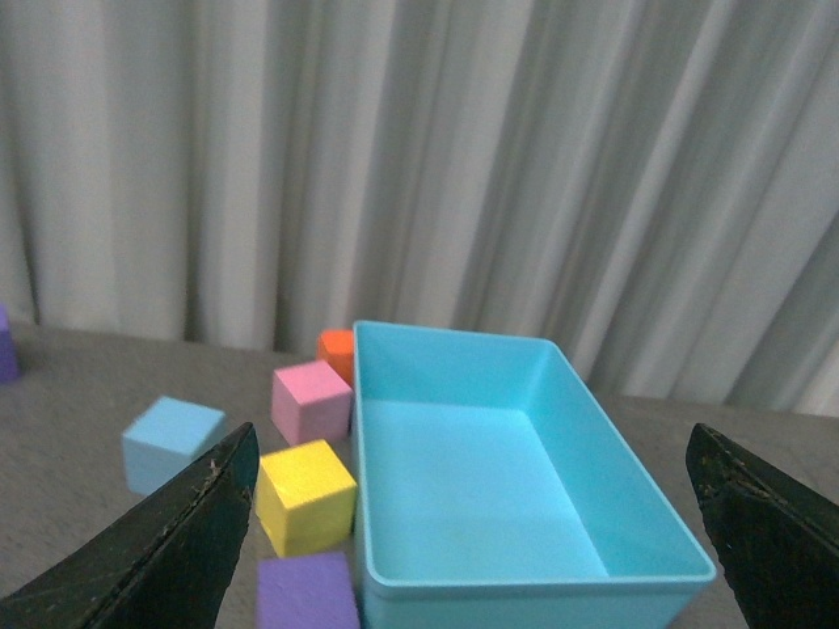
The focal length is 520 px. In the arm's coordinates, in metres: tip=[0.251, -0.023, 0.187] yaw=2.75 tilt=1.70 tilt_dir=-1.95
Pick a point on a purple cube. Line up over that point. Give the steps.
Purple cube: pixel (304, 592)
Going straight down, the gripper lands: below the image
Offset right in the image ≈ -0.047 m
Offset up in the image ≈ 0.144 m
Image right, in the arm's axes = (cos(yaw), sin(yaw)) = (cos(2.75), sin(2.75)) = (-0.924, 0.382)
Image up, in the arm's axes = (-sin(yaw), cos(yaw)) = (-0.382, -0.924)
Move = offset right × image right + offset up × image up = -0.047 × (-0.924, 0.382) + 0.144 × (-0.382, -0.924) = (-0.012, -0.151) m
Goal = tip + move = (0.251, -0.023) + (-0.012, -0.151) = (0.239, -0.174) m
Distance to move = √((-0.012)² + (-0.151)²) = 0.151 m
Lined up before moving (within 0.02 m)? 0.151 ≥ 0.02, so no
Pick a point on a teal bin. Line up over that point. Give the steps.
Teal bin: pixel (511, 511)
Going straight down, the gripper lands: below the image
Offset right in the image ≈ 0.121 m
Offset up in the image ≈ 0.304 m
Image right, in the arm's axes = (cos(yaw), sin(yaw)) = (cos(2.75), sin(2.75)) = (-0.924, 0.382)
Image up, in the arm's axes = (-sin(yaw), cos(yaw)) = (-0.382, -0.924)
Move = offset right × image right + offset up × image up = 0.121 × (-0.924, 0.382) + 0.304 × (-0.382, -0.924) = (-0.228, -0.235) m
Goal = tip + move = (0.251, -0.023) + (-0.228, -0.235) = (0.023, -0.258) m
Distance to move = √((-0.228)² + (-0.235)²) = 0.327 m
Lined up before moving (within 0.02 m)? 0.327 ≥ 0.02, so no
